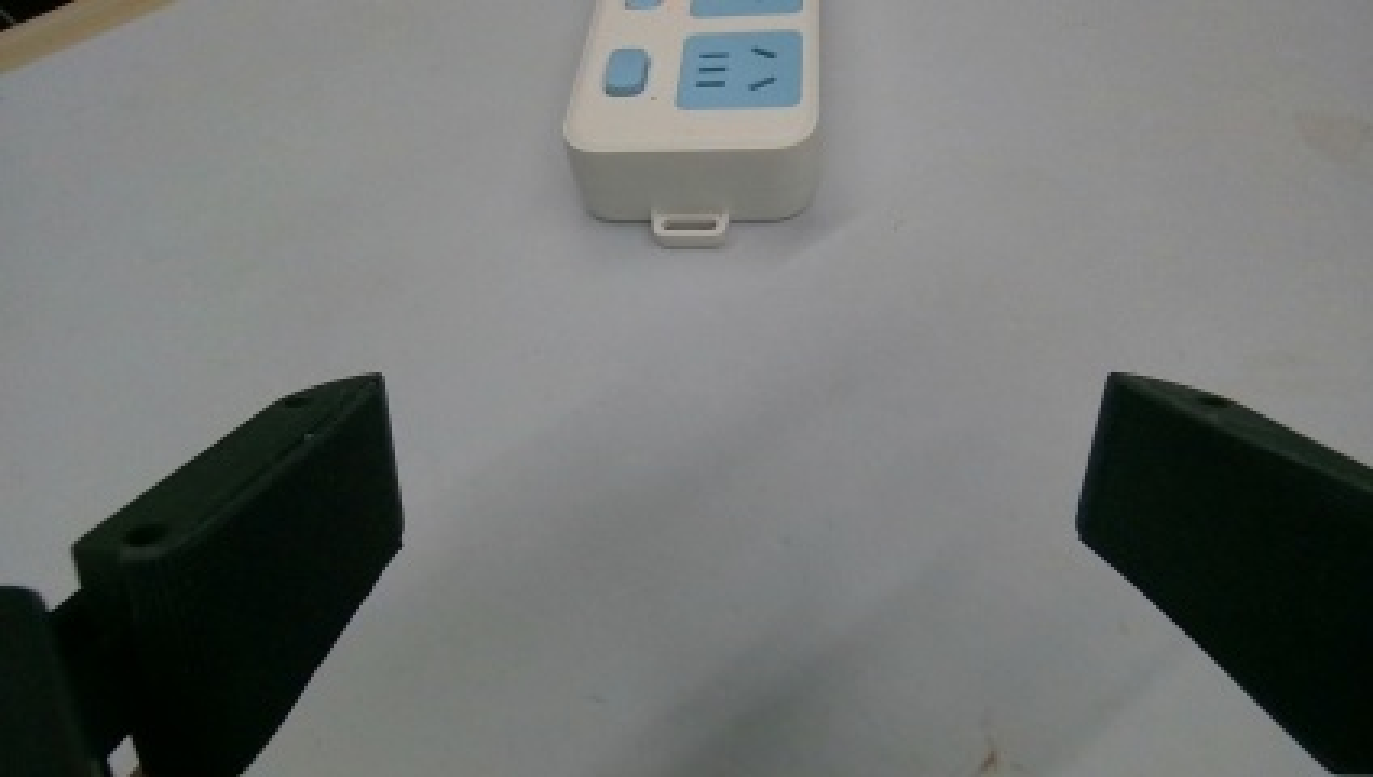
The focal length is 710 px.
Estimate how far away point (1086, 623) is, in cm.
14.3
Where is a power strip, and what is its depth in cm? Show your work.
Location: (694, 111)
Edge pixels: (568, 123), (817, 123)
Size in the image = 817 - 568 = 249 px
Real size ~ 6.8 cm
Depth = focal length * real size / size in the image = 710 * 6.8 / 249 = 19.4 cm
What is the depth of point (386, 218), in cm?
22.7
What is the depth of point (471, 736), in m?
0.146
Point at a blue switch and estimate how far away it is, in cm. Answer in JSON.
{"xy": [626, 69], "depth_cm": 20.1}
